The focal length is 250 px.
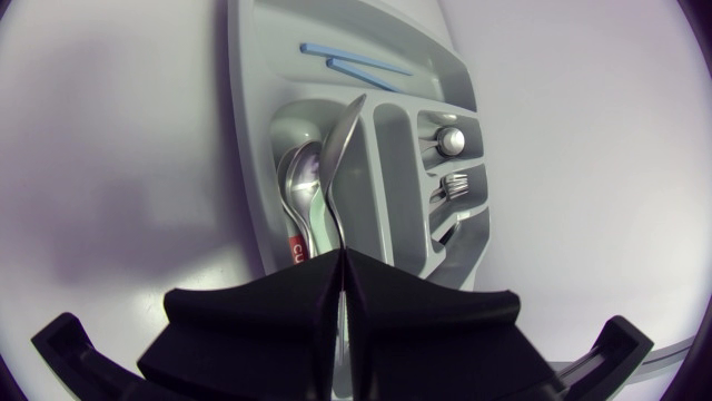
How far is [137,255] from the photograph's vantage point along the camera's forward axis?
8.0cm

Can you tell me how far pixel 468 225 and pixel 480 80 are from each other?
14.79 inches

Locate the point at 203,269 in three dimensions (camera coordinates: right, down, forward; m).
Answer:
(-0.069, 0.039, 0.104)

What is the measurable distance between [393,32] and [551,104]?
47.2 centimetres

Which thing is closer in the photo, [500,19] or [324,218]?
[324,218]

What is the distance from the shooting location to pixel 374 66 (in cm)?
22.1

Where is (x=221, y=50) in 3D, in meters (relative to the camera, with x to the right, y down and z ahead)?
(-0.068, -0.076, 0.113)

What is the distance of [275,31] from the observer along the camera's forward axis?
0.454 feet

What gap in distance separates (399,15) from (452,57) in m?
0.144

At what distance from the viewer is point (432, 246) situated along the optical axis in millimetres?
187

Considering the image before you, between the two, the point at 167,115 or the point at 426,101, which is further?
the point at 426,101

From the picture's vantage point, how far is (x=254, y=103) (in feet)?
0.311

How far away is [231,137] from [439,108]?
0.175 m

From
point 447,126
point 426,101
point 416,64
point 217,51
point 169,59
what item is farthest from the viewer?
point 447,126

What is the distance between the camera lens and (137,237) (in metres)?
0.081

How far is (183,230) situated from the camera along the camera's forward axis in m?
0.099

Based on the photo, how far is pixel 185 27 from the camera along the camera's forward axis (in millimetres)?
94
